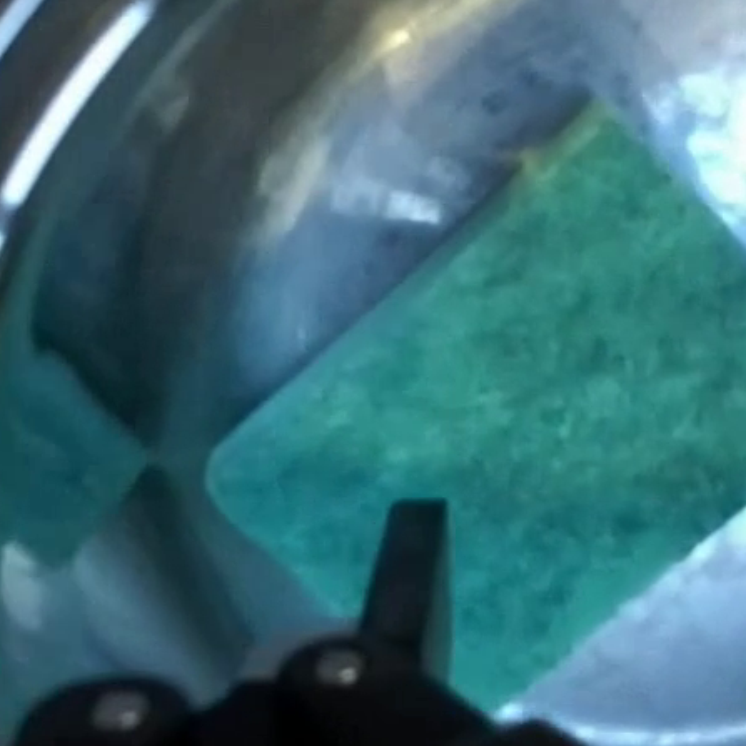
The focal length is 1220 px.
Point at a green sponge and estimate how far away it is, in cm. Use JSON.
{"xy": [583, 384], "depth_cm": 19.0}
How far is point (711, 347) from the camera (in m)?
0.190
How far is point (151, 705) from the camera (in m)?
0.107
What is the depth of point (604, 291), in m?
0.186
